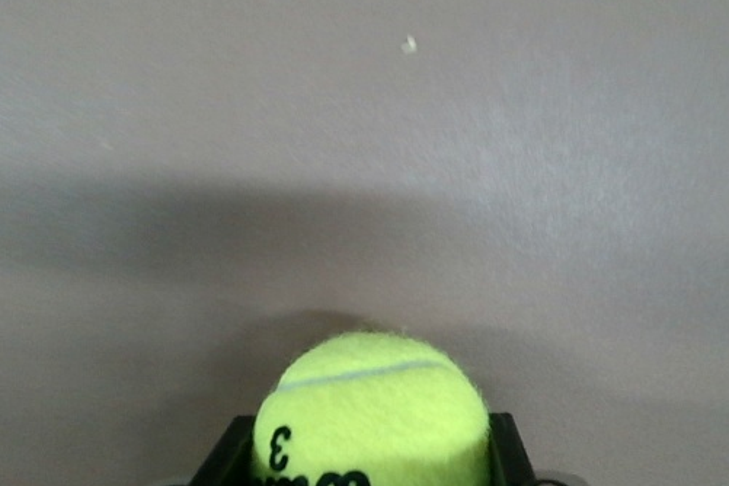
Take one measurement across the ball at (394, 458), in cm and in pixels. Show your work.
Real size ≈ 5.7 cm
Opposite edges: (251, 458), (491, 458)
Size in pixels = 491 − 251 = 240 px
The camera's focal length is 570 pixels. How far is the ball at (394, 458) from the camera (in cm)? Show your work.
Distance from the camera = focal length × real size / size in pixels = 570 × 5.7 / 240 = 13.5 cm
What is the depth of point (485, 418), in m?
0.141
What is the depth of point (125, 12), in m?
0.184
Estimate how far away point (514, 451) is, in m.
0.135
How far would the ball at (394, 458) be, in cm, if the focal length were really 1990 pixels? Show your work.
Distance from the camera = focal length × real size / size in pixels = 1990 × 5.7 / 240 = 47.3 cm
